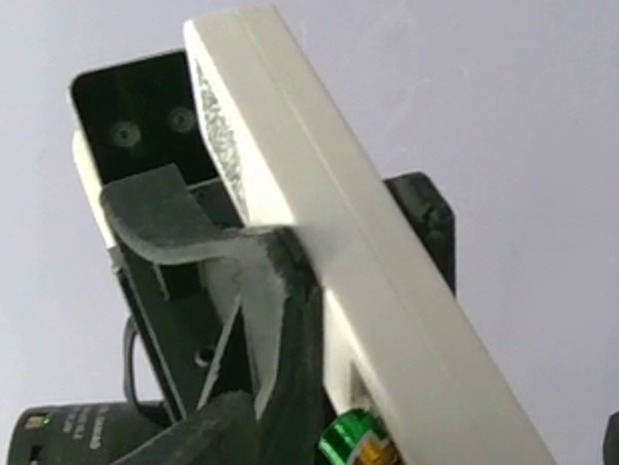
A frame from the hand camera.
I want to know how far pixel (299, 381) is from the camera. approx. 0.165 meters
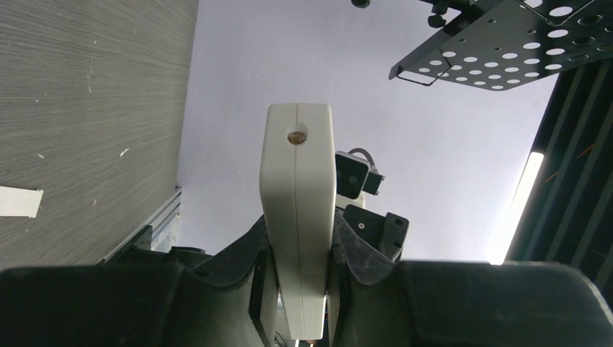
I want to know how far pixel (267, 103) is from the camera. approx. 0.755 meters
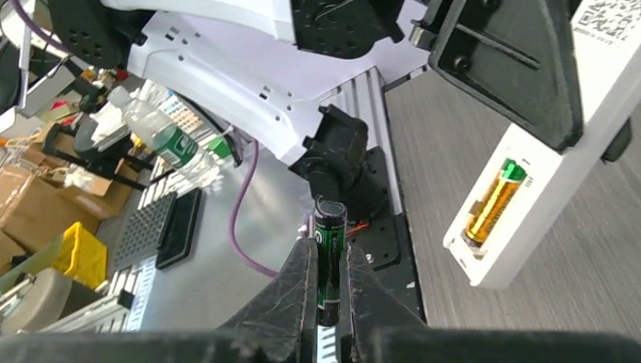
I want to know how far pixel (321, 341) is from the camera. approx. 0.091 meters
